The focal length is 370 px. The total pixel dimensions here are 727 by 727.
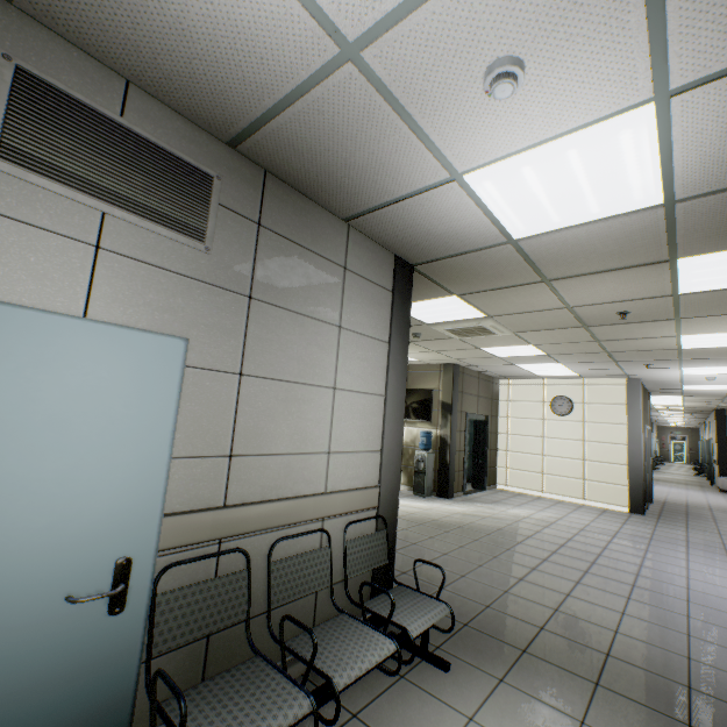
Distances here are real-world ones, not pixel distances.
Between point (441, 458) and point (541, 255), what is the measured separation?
21.9 ft

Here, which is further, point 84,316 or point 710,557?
point 710,557

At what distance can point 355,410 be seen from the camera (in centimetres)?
305

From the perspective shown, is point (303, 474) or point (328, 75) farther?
point (303, 474)

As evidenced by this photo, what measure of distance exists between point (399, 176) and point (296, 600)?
2897mm

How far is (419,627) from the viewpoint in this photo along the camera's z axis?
7.83ft

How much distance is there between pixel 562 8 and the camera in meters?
1.38

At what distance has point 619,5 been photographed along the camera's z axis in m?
1.36

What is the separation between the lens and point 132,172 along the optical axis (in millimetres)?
1834

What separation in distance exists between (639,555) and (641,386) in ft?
17.4

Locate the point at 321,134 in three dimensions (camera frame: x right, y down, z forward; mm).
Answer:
(-235, -1278, 2080)

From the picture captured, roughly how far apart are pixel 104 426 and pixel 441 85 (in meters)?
2.12

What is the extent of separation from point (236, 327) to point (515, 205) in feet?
6.75

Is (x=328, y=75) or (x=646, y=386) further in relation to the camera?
(x=646, y=386)

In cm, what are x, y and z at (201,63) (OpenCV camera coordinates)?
(-74, -137, 171)

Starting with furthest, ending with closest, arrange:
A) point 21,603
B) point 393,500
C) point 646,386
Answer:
point 646,386
point 393,500
point 21,603

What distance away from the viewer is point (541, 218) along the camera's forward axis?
8.95 feet

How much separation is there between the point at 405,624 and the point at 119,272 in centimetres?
262

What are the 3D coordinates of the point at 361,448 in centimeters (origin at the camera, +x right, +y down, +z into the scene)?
(-2, 70, 309)

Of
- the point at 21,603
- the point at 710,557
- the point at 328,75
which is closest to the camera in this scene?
the point at 21,603

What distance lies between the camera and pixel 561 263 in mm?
3430

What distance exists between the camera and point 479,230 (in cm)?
297

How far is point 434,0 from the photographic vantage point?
4.54 ft
